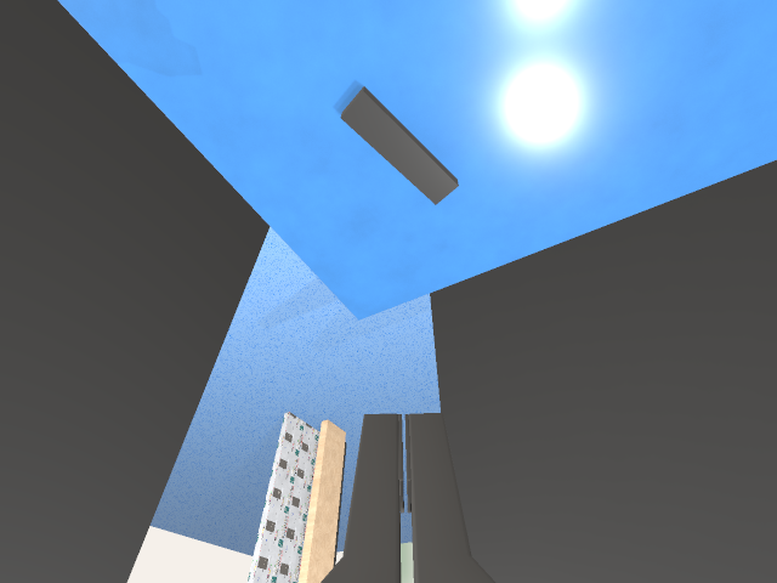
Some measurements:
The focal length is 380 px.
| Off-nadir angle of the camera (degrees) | 44 |
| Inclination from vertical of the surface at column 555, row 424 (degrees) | 0 |
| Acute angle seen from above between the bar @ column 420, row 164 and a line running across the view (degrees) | 44 |
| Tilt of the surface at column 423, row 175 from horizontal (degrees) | 0 |
